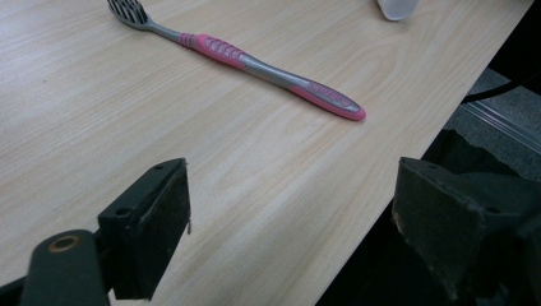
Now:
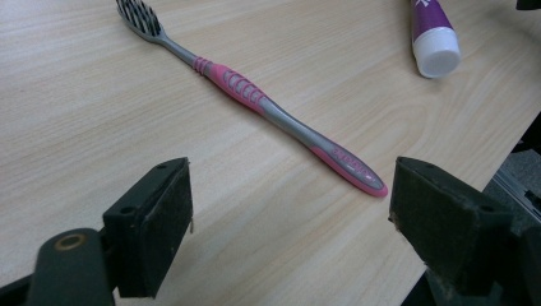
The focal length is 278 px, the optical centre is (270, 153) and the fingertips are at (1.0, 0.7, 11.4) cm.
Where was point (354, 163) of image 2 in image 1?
[329, 93]
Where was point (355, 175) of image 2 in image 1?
[334, 104]
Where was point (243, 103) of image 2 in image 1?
[226, 62]
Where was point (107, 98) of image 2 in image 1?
[112, 78]
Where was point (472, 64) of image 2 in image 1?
[438, 3]
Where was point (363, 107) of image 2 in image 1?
[335, 53]
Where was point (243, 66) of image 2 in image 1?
[223, 37]
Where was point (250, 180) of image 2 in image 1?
[242, 121]
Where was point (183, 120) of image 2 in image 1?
[178, 84]
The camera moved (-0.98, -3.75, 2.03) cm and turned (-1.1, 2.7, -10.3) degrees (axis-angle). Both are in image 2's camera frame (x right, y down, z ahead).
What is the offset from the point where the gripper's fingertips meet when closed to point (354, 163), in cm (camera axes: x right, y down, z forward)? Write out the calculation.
Same point in image 1: (329, 93)
Lens distortion: small
With the camera's turn undone = (329, 93) rotated by (1.1, -2.7, 10.3) degrees = (326, 98)
Parallax in y = 98 − 163 = -65 px
Pixels from centre = 98 − 153 = -55 px
Depth = (focal length × move down − pixels from centre × move ahead) ÷ parallax = (278 × (-3.75) − (-55) × 2.03) ÷ (-65) = (-1042.5 − (-111.65)) ÷ (-65) = -930.85 ÷ (-65) = 14.3 cm
Right of the camera = (x − centre x) × depth ÷ focal length = (354 − 270) × 14.3 ÷ 278 = 4.3 cm
Down from the camera = (y − centre y) × depth ÷ focal length = (163 − 153) × 14.3 ÷ 278 = 0.5 cm
Offset = (right, down, depth) − fingertips = (4.3, 0.5, 14.3) − (1.0, 0.7, 11.4) = (3.3, -0.2, 2.9) cm
Is that point where the fingertips would close? no
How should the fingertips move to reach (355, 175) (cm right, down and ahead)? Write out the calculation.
Same point in image 1: (334, 104)
Lens distortion: small
With the camera's turn undone = (334, 104) rotated by (1.1, -2.7, 10.3) degrees = (329, 110)
Parallax in y = 110 − 175 = -65 px
Pixels from centre = 110 − 153 = -43 px
Depth = (focal length × move down − pixels from centre × move ahead) ÷ parallax = (278 × (-3.75) − (-43) × 2.03) ÷ (-65) = (-1042.5 − (-87.29)) ÷ (-65) = -955.21 ÷ (-65) = 14.7 cm
Right of the camera = (x − centre x) × depth ÷ focal length = (355 − 270) × 14.7 ÷ 278 = 4.5 cm
Down from the camera = (y − centre y) × depth ÷ focal length = (175 − 153) × 14.7 ÷ 278 = 1.2 cm
Offset = (right, down, depth) − fingertips = (4.5, 1.2, 14.7) − (1.0, 0.7, 11.4) = (3.5, 0.5, 3.3) cm
Is that point where the fingertips would close? no
